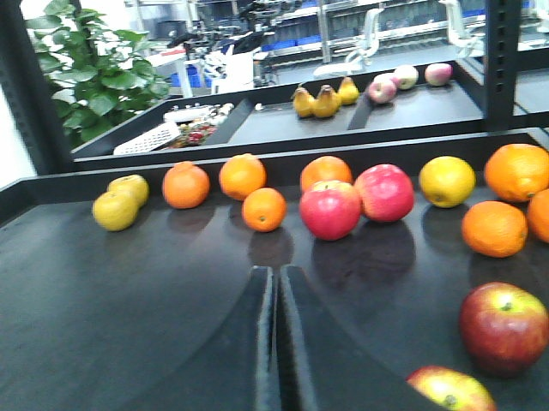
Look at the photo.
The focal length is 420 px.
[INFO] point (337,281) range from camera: 22.7in
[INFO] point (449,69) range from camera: 57.1in
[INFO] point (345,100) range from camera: 58.2in
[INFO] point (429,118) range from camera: 46.2in
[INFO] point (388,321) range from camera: 19.3in
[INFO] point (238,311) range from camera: 3.6in
